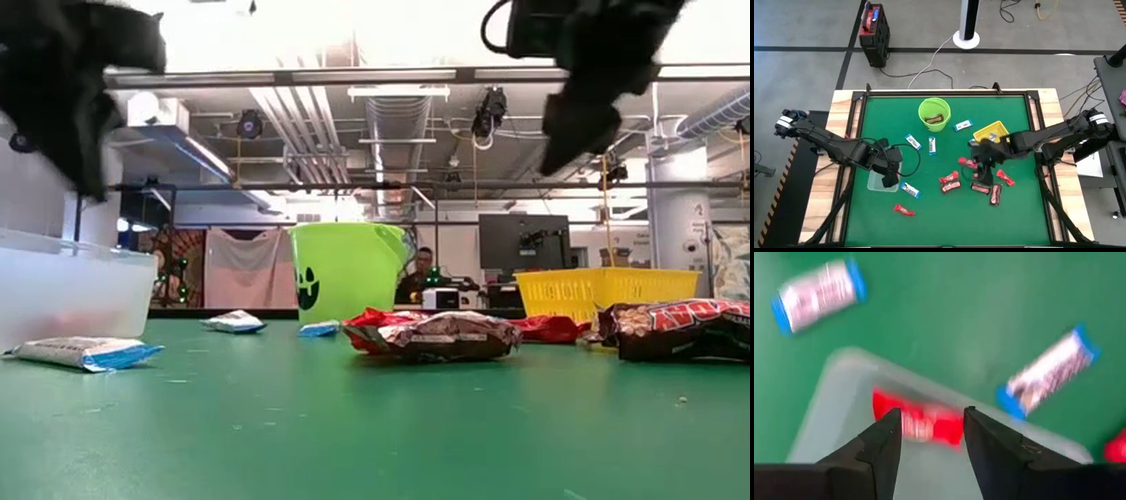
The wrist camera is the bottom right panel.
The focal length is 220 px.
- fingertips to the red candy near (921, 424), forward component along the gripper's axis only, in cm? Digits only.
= 6.2
